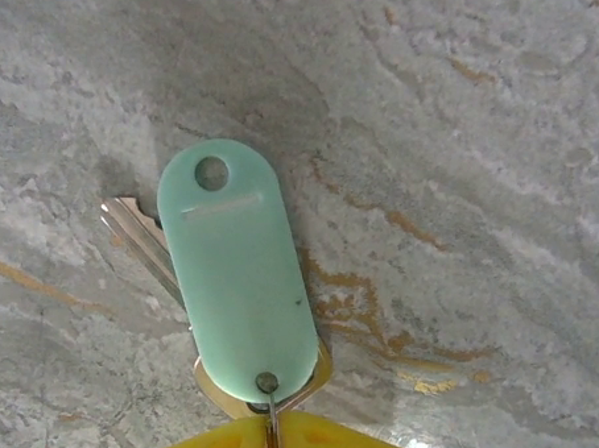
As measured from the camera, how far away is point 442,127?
3.54 inches

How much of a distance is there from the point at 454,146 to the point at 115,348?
2.93 inches

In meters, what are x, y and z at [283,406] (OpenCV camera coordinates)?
(-0.003, 0.036, 0.099)

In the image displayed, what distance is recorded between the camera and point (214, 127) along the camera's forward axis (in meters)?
0.092

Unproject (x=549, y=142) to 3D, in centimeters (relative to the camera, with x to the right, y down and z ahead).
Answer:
(4.2, -1.4, 9.0)

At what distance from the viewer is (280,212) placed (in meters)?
0.090

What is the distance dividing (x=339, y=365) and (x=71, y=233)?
0.188 feet

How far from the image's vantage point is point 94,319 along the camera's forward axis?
0.099m

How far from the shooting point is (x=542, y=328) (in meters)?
0.096

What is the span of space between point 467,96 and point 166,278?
63 mm

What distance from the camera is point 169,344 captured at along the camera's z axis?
99mm

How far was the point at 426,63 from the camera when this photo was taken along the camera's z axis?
0.088m

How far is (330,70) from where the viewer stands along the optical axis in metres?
0.089

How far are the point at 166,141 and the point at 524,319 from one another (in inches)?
2.85

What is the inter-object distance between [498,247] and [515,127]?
21 mm

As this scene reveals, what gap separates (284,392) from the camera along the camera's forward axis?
0.092 metres

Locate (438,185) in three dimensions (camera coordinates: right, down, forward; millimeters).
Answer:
(24, -7, 92)

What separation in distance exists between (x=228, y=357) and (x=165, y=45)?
0.183 feet
